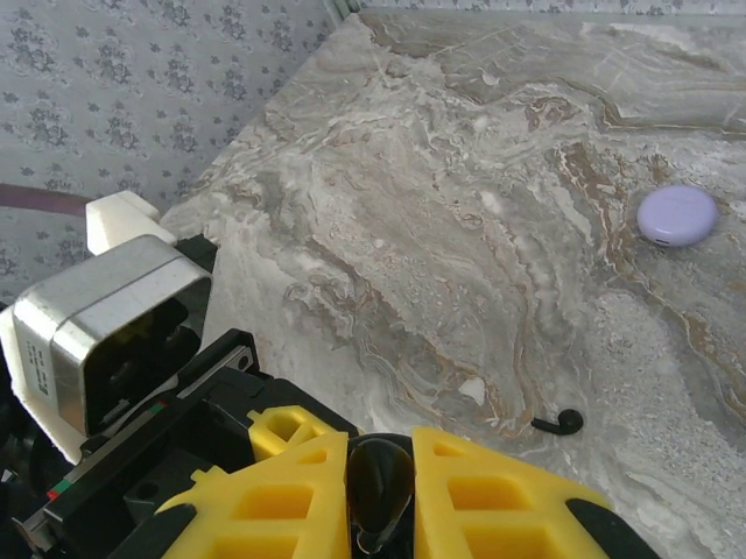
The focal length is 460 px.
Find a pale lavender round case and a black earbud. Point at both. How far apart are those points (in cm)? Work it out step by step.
Pale lavender round case: pixel (677, 214), depth: about 32.5 cm
Black earbud: pixel (568, 424), depth: about 29.6 cm
Offset across the image: about 16.9 cm
Depth offset = 32.5 - 29.6 = 2.9 cm
Distance = sqrt(offset across the image^2 + depth offset^2) = sqrt(16.9^2 + 2.9^2) = 17.1 cm
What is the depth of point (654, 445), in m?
0.277
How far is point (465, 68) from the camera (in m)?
0.543
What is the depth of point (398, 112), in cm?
55.3
